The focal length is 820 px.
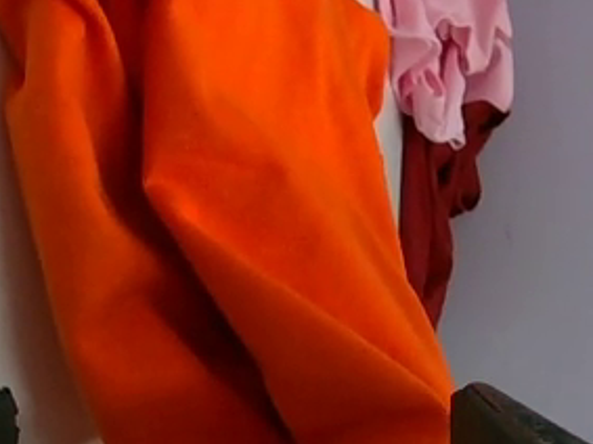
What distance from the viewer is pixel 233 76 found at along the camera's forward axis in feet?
0.64

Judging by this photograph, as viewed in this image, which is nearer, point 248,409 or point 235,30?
point 248,409

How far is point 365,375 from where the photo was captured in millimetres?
158

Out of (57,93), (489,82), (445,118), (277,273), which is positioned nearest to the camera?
(57,93)

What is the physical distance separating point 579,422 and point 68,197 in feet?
2.46

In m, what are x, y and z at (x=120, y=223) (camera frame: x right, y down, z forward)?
(-0.035, 0.000, 0.163)

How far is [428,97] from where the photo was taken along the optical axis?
24.53 inches

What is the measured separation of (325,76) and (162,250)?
100 millimetres

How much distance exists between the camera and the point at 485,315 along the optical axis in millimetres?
834

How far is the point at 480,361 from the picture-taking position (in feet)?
2.73

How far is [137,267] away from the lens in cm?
16.6

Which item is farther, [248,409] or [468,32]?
[468,32]

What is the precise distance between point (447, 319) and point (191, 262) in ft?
2.31

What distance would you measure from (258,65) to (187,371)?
84 millimetres

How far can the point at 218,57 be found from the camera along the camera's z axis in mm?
188

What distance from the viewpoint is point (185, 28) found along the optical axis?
0.567 ft

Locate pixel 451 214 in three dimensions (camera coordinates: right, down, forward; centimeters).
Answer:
(14.5, -0.5, 78.3)

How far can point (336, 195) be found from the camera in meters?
0.21

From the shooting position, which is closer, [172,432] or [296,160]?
[172,432]

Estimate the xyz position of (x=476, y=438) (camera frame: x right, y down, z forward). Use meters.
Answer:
(0.028, 0.034, 0.127)

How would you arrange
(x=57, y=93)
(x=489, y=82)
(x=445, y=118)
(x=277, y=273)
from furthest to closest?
1. (x=489, y=82)
2. (x=445, y=118)
3. (x=277, y=273)
4. (x=57, y=93)

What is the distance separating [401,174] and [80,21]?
503 mm

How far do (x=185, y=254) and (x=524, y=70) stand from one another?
742mm
